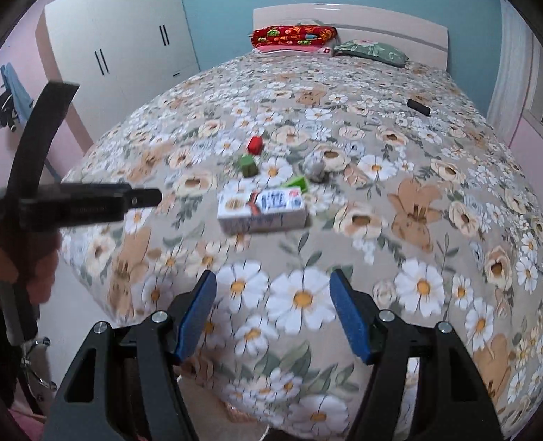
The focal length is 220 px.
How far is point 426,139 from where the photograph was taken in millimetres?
429

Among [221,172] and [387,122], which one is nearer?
[221,172]

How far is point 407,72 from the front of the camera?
0.930 m

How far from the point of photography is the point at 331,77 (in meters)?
0.800

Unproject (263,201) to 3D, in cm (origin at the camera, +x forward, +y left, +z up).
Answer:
(29.6, 1.1, 2.6)

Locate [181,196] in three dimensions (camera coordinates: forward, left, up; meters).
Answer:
(0.374, 0.166, 0.045)

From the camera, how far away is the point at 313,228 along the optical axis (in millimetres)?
296

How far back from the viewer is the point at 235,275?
26.7 centimetres

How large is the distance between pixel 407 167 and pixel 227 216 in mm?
357

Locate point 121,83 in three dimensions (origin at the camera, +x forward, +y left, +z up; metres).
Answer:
(1.339, 1.402, 1.276)

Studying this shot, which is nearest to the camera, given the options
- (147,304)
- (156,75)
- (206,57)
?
(147,304)

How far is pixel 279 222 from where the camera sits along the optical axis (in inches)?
11.59

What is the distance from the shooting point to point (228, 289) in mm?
257

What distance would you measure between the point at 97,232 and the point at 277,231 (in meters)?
0.385

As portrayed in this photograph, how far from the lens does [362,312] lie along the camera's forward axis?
8.0 cm

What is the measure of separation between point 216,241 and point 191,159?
0.825ft

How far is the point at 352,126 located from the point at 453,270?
400 mm

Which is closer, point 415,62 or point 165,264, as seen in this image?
point 165,264

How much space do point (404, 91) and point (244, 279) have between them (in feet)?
3.179

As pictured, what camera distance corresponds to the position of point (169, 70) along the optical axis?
5.765ft

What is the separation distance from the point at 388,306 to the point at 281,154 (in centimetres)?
33.6

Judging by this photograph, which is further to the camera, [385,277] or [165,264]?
[165,264]

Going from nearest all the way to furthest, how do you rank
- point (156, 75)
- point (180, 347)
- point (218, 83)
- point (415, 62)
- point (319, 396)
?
point (180, 347) → point (319, 396) → point (218, 83) → point (415, 62) → point (156, 75)
